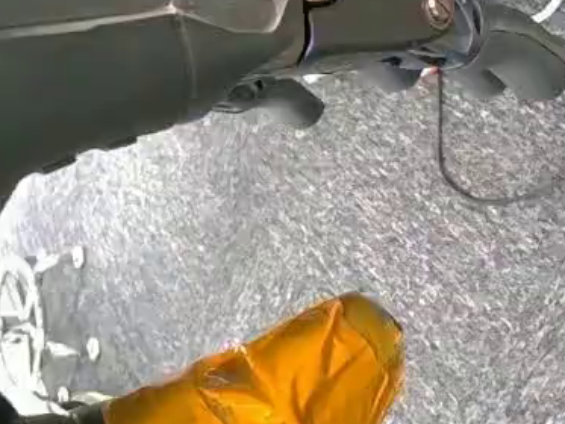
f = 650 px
depth of pixel 552,265	589 mm
depth of pixel 452,289	678 mm
depth of pixel 224,297	1013 mm
depth of pixel 459,383	659 mm
depth of pixel 87,364	1367 mm
depth of pixel 511,129	631 mm
